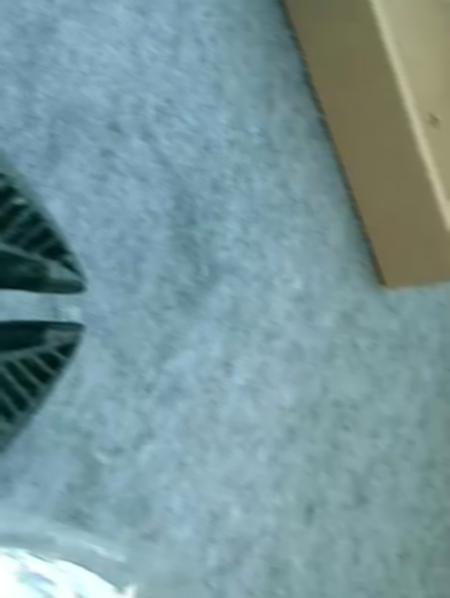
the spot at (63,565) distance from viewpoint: 19 cm
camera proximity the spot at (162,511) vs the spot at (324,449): The spot at (162,511)
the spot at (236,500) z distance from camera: 23 cm
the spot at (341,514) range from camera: 26 cm
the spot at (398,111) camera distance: 24 cm
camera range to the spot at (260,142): 25 cm
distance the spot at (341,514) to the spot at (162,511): 9 cm
